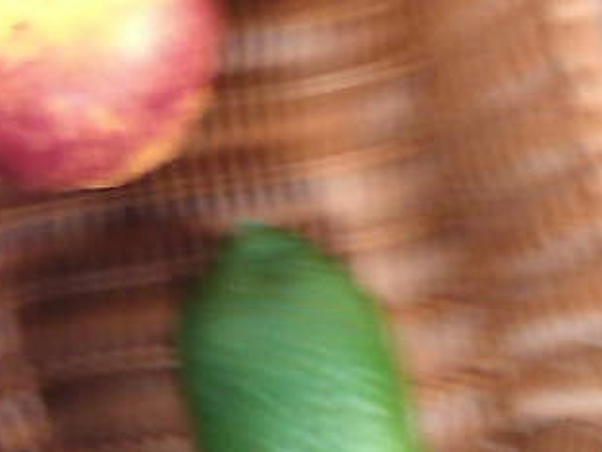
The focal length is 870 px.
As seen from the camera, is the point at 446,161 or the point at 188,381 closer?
the point at 188,381

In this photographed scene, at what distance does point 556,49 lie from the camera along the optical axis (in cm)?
21.1

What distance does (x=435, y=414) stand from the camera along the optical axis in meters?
0.237

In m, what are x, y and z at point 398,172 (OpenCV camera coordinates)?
(0.028, -0.015, 0.251)

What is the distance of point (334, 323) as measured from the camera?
18.7cm

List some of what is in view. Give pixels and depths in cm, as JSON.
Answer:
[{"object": "wicker basket", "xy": [506, 184], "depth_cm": 22.9}, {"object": "avocado", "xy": [305, 416], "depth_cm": 18.1}]

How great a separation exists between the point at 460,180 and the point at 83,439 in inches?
4.81

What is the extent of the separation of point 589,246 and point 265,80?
102 mm

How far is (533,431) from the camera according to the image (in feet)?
0.750

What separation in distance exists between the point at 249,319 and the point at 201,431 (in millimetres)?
29

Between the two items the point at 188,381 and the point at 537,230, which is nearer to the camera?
the point at 188,381

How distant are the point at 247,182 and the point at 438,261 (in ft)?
0.191

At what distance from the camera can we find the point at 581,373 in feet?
0.696

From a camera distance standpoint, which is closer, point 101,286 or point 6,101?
point 6,101

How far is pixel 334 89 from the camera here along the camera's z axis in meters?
0.254

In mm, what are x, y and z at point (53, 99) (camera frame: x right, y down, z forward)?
(-50, -25, 180)

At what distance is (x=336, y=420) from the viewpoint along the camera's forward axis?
0.181 m

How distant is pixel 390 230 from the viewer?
247mm
